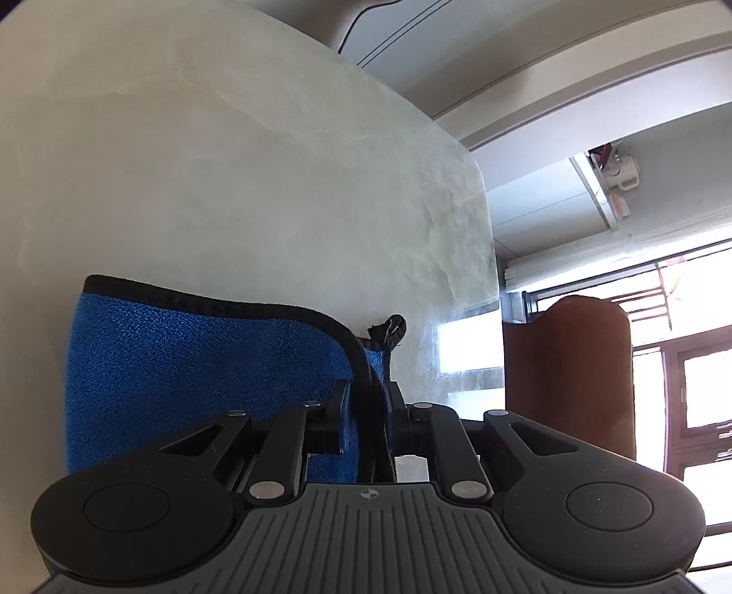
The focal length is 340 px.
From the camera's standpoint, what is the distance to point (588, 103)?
2.447 feet

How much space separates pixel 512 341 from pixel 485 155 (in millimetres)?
679

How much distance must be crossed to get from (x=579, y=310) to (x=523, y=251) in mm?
1591

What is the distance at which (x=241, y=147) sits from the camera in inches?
7.71

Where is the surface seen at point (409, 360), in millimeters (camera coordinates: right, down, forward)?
(33, 47, 252)

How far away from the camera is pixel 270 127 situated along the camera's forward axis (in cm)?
21.5

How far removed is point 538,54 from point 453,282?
1.087m

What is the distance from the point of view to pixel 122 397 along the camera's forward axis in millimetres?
112

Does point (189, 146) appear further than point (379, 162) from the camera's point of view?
No

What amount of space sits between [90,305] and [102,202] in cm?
5.8

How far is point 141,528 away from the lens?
0.043 meters

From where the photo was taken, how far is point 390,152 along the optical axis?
303 mm

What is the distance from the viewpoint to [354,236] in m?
0.245

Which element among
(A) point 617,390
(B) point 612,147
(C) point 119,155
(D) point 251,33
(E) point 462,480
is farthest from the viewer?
(B) point 612,147

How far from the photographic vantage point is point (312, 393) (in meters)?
0.162

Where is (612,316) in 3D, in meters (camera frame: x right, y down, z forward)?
(0.531, 0.038, 0.603)

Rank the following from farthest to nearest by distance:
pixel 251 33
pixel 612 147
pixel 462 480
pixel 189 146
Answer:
pixel 612 147 → pixel 251 33 → pixel 189 146 → pixel 462 480

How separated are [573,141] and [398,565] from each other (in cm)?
124.9

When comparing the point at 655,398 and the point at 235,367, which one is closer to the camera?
the point at 235,367

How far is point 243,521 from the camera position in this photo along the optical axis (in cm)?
5.3

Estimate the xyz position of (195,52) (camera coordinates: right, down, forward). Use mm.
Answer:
(-124, -180, 181)

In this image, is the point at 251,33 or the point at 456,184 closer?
the point at 251,33

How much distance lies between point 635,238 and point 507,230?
2.655ft
